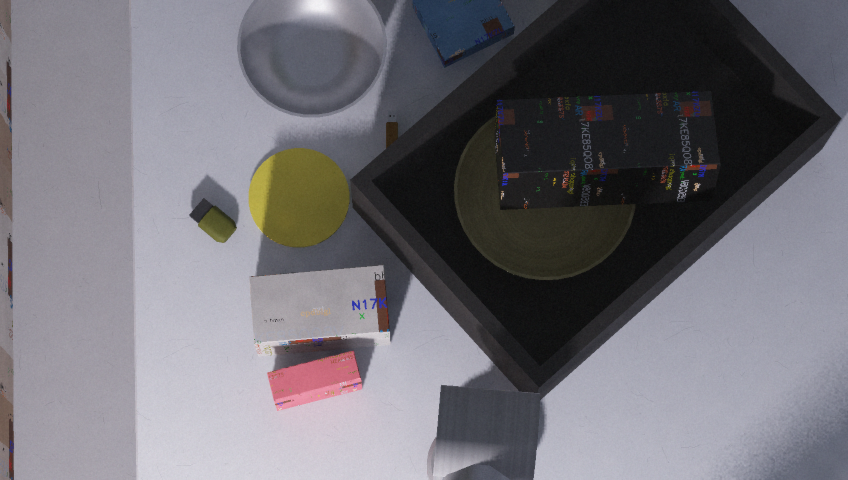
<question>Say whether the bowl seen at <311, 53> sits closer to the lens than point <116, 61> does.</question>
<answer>Yes</answer>
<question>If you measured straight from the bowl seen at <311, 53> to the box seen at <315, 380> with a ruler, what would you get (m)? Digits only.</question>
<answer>0.34</answer>
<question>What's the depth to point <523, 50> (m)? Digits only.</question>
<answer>2.52</answer>
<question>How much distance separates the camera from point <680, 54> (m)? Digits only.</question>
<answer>2.63</answer>
